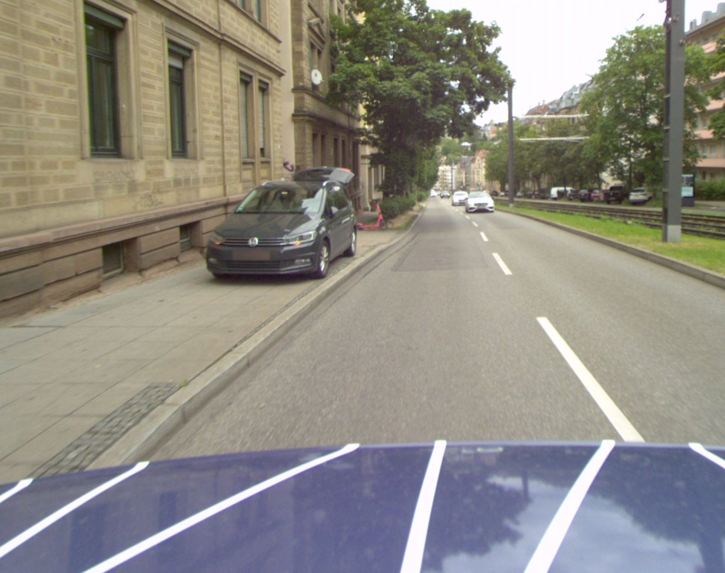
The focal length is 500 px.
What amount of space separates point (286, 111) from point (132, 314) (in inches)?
496

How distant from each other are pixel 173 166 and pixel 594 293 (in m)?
7.95

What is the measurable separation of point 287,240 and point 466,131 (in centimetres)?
1448

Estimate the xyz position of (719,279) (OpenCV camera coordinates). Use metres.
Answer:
(5.63, -0.04, 7.13)

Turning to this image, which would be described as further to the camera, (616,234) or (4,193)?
(616,234)

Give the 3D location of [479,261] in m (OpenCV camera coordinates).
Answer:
(2.90, -0.58, 11.84)

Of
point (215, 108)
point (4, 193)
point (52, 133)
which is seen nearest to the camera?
point (4, 193)

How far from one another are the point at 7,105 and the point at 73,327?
258cm

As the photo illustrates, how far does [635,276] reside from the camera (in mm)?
8591

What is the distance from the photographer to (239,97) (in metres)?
12.0

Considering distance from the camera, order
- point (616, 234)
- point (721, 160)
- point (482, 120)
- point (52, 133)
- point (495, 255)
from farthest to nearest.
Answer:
point (721, 160), point (482, 120), point (616, 234), point (495, 255), point (52, 133)

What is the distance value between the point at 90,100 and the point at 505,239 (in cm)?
1241

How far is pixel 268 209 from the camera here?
9849mm

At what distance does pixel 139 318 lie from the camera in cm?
685

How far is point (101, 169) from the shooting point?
7.84m

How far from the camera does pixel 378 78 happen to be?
1797 centimetres

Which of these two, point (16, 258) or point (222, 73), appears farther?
point (222, 73)

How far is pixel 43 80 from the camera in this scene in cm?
632

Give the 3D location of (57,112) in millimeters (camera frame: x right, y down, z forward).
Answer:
(-3724, -2206, 6577)

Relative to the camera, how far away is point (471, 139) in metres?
24.0

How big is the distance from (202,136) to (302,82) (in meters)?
8.42

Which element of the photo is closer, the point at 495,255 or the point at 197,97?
the point at 197,97

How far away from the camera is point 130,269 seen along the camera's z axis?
8519 millimetres
